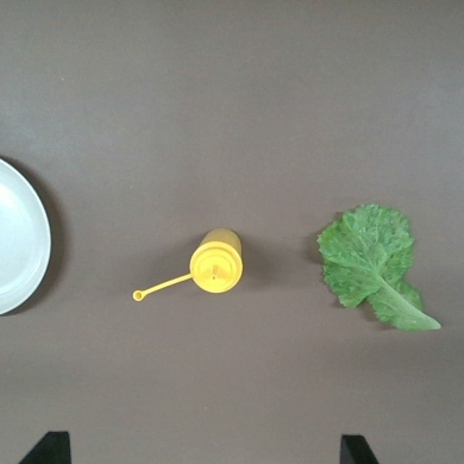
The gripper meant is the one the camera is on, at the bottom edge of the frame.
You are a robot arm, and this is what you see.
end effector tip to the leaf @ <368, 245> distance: 41.7 cm.
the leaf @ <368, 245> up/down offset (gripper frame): 5.4 cm up.
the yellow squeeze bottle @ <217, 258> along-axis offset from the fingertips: 25.0 cm.
